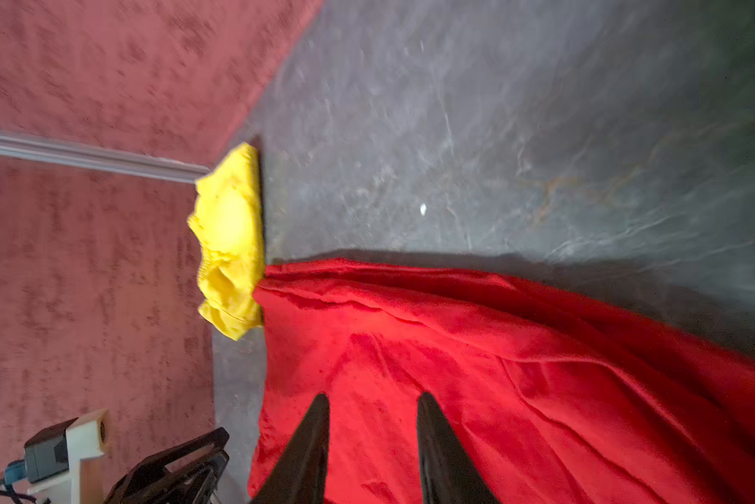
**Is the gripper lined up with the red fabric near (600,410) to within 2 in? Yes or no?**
no

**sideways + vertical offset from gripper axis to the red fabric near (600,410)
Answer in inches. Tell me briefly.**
Move 3.9 in right and 0.9 in down.

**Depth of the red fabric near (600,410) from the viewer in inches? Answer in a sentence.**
From the look of it, the red fabric near (600,410) is 4.7 in from the camera.

